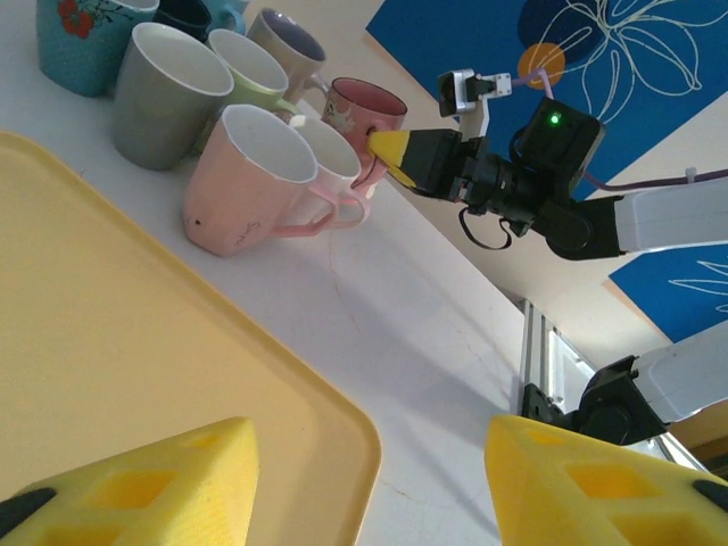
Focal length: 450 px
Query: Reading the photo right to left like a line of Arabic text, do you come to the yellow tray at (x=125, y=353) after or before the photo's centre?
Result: after
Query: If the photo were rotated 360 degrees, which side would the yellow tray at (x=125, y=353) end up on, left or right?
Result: left
